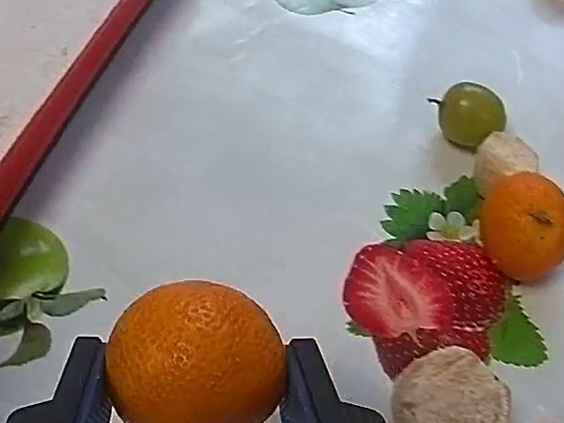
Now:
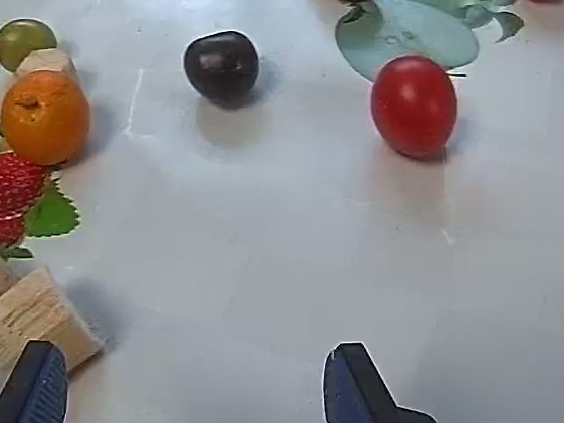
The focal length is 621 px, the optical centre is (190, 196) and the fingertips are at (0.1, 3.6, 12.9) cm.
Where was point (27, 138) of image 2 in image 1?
[528, 254]
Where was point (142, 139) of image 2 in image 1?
out of view
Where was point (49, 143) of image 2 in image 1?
[542, 263]
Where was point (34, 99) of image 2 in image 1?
[546, 215]
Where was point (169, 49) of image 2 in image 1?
out of view
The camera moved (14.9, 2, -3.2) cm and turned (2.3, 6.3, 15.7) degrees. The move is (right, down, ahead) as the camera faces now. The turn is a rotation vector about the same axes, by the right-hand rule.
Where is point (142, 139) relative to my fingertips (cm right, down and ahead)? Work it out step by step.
In image 1: out of view, so can't triangulate
Estimated depth ≈ 23.7 cm
Right of the camera = (x − centre x) × depth / focal length = (142 − 190) × 23.7 / 621 = -1.8 cm
Down from the camera = (y − centre y) × depth / focal length = (139 − 196) × 23.7 / 621 = -2.2 cm
From the fingertips = (right, down, depth) − fingertips = (-1.8, -2.2, 23.7) − (0.1, 3.6, 12.9) = (-1.9, -5.8, 10.8) cm
Would closing now pinch that exact spot? no
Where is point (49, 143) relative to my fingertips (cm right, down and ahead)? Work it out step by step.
In image 1: (542, 263)
Lens distortion: too large to triangulate
Estimated depth ≈ 22.4 cm
Right of the camera = (x − centre x) × depth / focal length = (49 − 190) × 22.4 / 621 = -5.1 cm
Down from the camera = (y − centre y) × depth / focal length = (143 − 196) × 22.4 / 621 = -1.9 cm
From the fingertips = (right, down, depth) − fingertips = (-5.1, -1.9, 22.4) − (0.1, 3.6, 12.9) = (-5.2, -5.5, 9.5) cm
Would closing now pinch that exact spot? no
